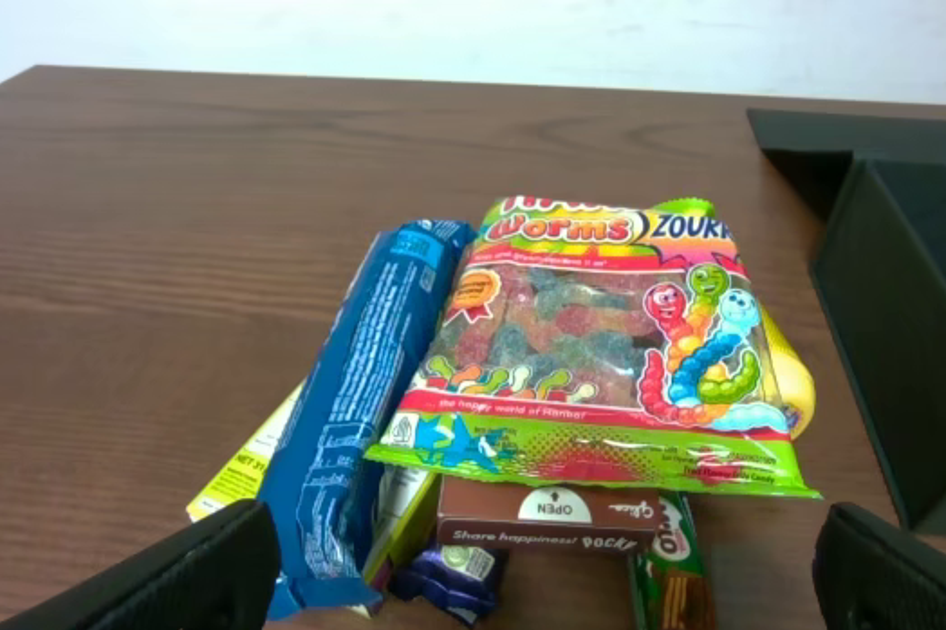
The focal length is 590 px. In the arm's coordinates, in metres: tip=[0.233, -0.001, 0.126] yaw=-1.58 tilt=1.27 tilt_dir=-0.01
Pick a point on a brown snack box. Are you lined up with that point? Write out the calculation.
Brown snack box: at (495, 515)
Spot straight below the gripper: below the picture
Gap right in the picture ≈ -0.012 m
Gap up in the picture ≈ 0.050 m
Picture right, in the arm's axes = (cos(yaw), sin(yaw)) = (cos(-1.58), sin(-1.58)) = (-0.009, -1.000)
Picture up, in the arm's axes = (-sin(yaw), cos(yaw)) = (1.000, -0.009)
Move = gap right · picture right + gap up · picture up = -0.012 · (-0.009, -1.000) + 0.050 · (1.000, -0.009) = (0.050, 0.012) m
New position = tip + move = (0.233, -0.001) + (0.050, 0.012) = (0.283, 0.011) m
Distance to move = √(0.050² + 0.012²) = 0.051 m
Lined up (within 0.02 m)? 0.051 ≥ 0.02, so no
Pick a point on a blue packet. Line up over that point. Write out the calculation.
Blue packet: at (318, 486)
Spot straight below the gripper: below the picture
Gap right in the picture ≈ -0.068 m
Gap up in the picture ≈ 0.051 m
Picture right, in the arm's axes = (cos(yaw), sin(yaw)) = (cos(-1.58), sin(-1.58)) = (-0.009, -1.000)
Picture up, in the arm's axes = (-sin(yaw), cos(yaw)) = (1.000, -0.009)
Move = gap right · picture right + gap up · picture up = -0.068 · (-0.009, -1.000) + 0.051 · (1.000, -0.009) = (0.052, 0.068) m
New position = tip + move = (0.233, -0.001) + (0.052, 0.068) = (0.285, 0.067) m
Distance to move = √(0.052² + 0.068²) = 0.086 m
Lined up to begin with (within 0.02 m)? 0.086 ≥ 0.02, so no
